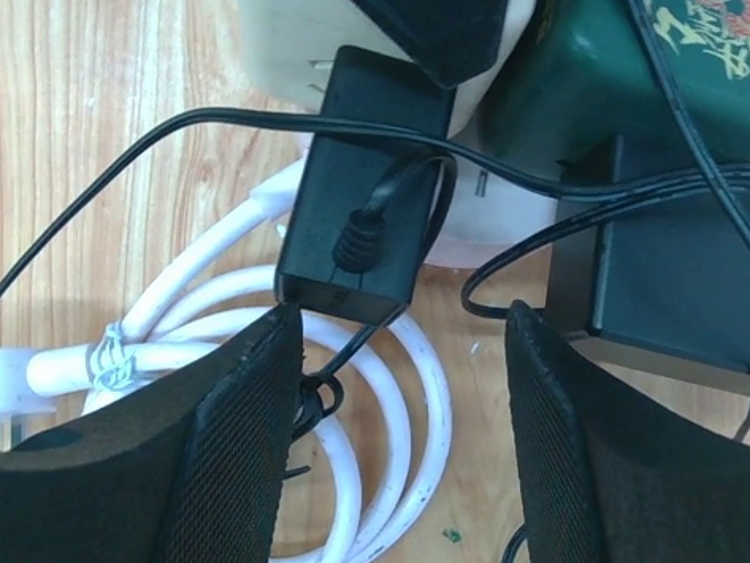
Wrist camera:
Prompt: If the camera were centred on the small black plug at (365, 189) and should pan to centre the green cube at (668, 8), which pan direction would be an error, left or right?
Response: left

Prompt: Someone meant to say 'the right one' of the larger black adapter at (731, 294) and the small black plug at (365, 189), as the camera sees them, but said 'the left one' by mistake. Which did they intend, the larger black adapter at (731, 294) or the small black plug at (365, 189)?
Response: the larger black adapter

